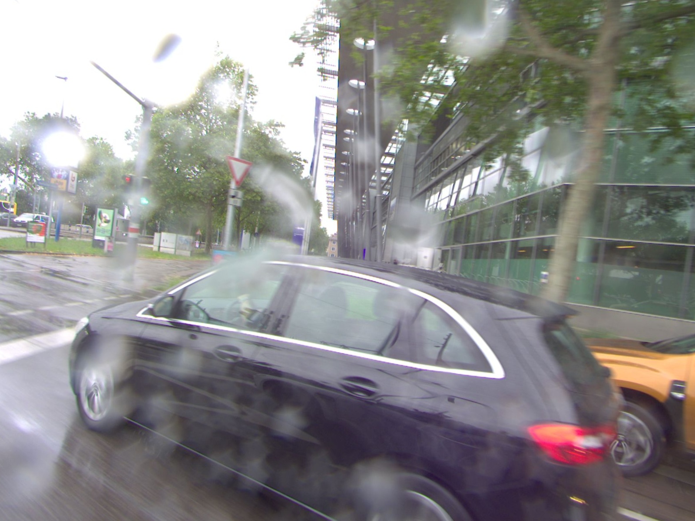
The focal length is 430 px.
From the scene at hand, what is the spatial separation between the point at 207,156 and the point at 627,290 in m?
35.3

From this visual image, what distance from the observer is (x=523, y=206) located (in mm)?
54661

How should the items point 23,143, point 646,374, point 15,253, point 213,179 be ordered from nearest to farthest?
point 646,374
point 15,253
point 213,179
point 23,143

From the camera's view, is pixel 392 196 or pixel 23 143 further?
pixel 23 143

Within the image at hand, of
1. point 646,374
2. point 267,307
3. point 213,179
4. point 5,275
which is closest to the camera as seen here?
point 267,307

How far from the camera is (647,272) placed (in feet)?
48.0

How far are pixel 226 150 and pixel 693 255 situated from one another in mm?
15314

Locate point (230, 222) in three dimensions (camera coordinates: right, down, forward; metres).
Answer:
(-15.11, -4.71, 56.37)

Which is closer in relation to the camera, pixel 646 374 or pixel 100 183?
pixel 646 374

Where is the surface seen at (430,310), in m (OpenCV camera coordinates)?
(0.43, 0.25, 2.17)

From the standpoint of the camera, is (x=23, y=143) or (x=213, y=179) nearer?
(x=213, y=179)

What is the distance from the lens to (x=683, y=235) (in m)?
14.2

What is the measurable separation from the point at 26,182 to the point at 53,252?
60849 mm

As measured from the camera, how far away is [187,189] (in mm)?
34754

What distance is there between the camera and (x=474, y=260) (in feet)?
84.8

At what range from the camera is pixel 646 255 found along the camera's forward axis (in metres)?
14.8

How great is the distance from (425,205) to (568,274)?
43.7m

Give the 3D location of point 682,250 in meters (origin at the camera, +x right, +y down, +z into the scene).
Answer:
(11.48, -0.32, 14.19)

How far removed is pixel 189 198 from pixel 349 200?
3123 centimetres

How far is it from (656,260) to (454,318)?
1634 centimetres

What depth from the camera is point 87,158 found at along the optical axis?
66003 mm

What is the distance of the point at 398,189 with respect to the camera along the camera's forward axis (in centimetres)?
5183

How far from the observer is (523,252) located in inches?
1973
